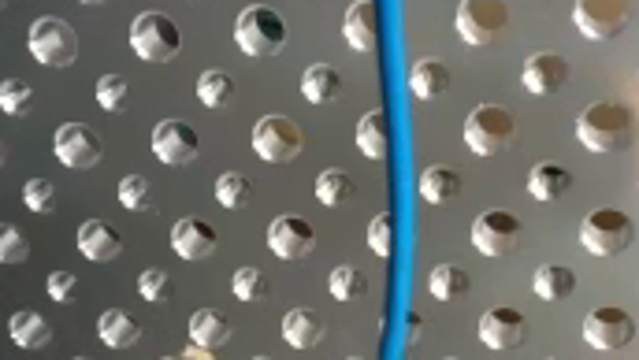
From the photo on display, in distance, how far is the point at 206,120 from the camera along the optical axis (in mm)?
212

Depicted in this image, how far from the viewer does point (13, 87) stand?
220 millimetres

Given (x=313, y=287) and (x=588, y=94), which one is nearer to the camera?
(x=588, y=94)

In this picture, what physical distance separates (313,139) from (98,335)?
0.217 ft

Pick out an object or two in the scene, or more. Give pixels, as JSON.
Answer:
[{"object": "blue cable", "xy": [395, 146]}]

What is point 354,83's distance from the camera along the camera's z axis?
0.203 metres

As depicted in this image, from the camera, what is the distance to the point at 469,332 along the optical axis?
21.6cm

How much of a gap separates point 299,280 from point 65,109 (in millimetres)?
55

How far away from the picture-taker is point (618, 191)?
19.9cm

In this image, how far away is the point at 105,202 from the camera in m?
0.224

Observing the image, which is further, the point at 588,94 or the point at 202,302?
the point at 202,302

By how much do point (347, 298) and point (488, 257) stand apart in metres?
0.030

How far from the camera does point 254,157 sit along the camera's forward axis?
0.213 m

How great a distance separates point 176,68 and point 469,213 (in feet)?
0.198

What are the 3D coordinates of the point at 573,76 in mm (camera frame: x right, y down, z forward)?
(44, -18, 194)

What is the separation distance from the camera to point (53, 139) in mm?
221

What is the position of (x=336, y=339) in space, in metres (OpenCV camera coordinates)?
(0.003, 0.032, 0.223)
